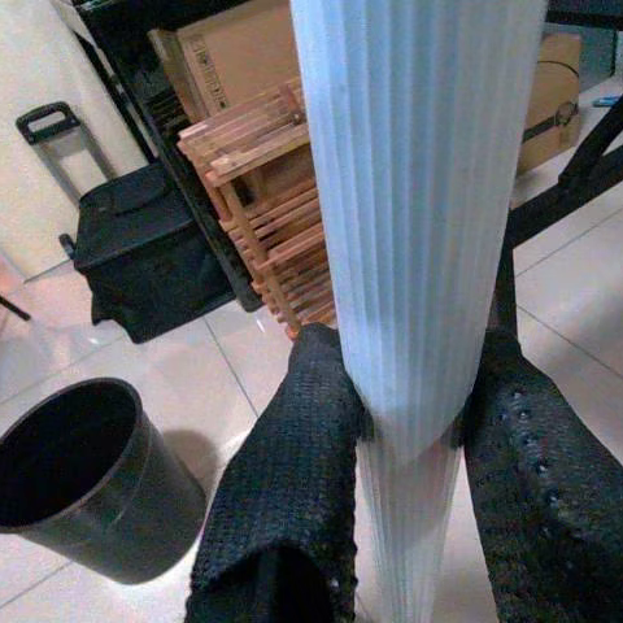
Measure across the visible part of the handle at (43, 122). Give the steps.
True size ≈ 14.9 cm
Edge pixels: (21, 133), (72, 110)
Size in the image = √((72 - 21)² + (133 - 110)²) = 56 px
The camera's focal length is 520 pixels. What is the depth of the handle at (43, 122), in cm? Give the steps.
Distance = focal length · true size / size in the image = 520 · 14.9 / 56 = 138.4 cm
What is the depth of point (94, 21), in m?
0.836
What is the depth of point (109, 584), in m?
0.868
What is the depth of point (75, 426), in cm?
87.0
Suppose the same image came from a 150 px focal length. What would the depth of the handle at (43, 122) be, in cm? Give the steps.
Distance = focal length · true size / size in the image = 150 · 14.9 / 56 = 39.9 cm
